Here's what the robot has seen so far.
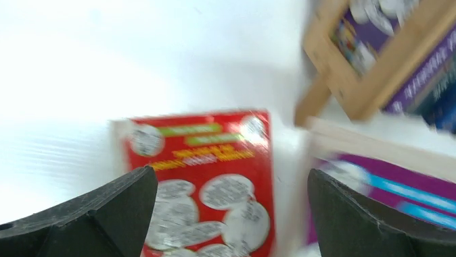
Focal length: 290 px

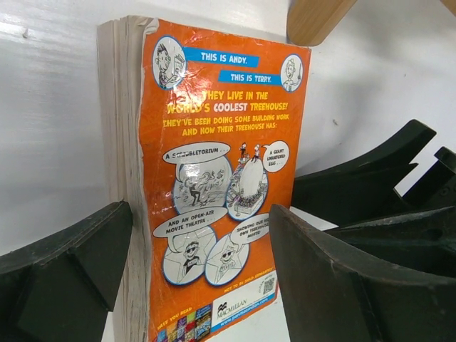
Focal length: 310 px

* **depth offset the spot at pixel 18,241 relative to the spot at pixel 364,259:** 6 cm
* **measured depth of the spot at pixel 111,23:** 13 cm
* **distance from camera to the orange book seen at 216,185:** 17 cm
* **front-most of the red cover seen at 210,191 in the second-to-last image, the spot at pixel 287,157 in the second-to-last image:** the red cover seen at 210,191 in the second-to-last image
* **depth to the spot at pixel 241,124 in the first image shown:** 25 cm
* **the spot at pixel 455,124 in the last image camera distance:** 45 cm
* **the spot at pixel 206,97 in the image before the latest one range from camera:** 33 cm
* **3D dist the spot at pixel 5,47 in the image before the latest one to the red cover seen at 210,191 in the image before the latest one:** 22 cm
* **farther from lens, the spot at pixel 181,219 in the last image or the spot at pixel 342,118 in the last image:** the spot at pixel 342,118 in the last image
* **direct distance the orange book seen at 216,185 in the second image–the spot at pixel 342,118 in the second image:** 16 cm
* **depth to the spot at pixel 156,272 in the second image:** 16 cm
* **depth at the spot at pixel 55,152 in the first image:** 28 cm
